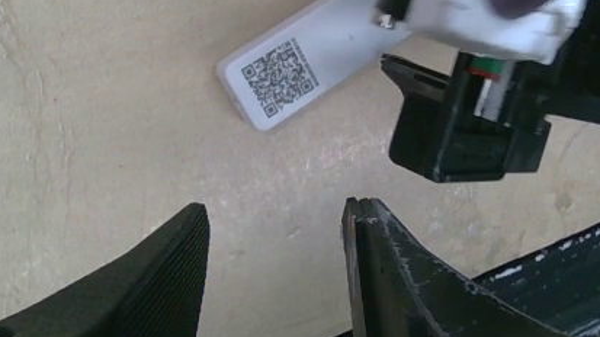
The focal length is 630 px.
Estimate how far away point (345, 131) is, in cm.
31.6
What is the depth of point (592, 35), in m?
0.17
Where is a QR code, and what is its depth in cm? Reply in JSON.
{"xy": [281, 77], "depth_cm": 27.7}
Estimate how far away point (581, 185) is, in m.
0.38
